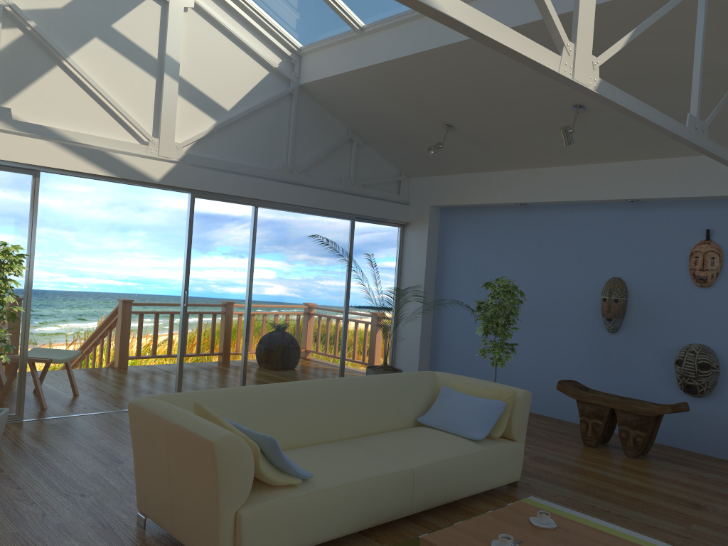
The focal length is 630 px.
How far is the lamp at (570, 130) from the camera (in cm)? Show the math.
Opposite edges: (577, 104), (564, 145)
Actual size ≈ 36.5 cm
Size in the image = √((577 - 564)² + (145 - 104)²) = 43 px
Distance from the camera = focal length · actual size / size in the image = 630 · 36.5 / 43 = 534.8 cm
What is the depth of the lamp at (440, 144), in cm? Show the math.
Opposite edges: (451, 124), (430, 154)
Actual size ≈ 36.6 cm
Size in the image = √((451 - 430)² + (154 - 124)²) = 37 px
Distance from the camera = focal length · actual size / size in the image = 630 · 36.6 / 37 = 623.2 cm
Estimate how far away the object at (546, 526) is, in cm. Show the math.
Opposite edges: (529, 521), (556, 524)
Actual size ≈ 12.8 cm
Size in the image = √((556 - 529)² + (524 - 521)²) = 27 px
Distance from the camera = focal length · actual size / size in the image = 630 · 12.8 / 27 = 298.7 cm
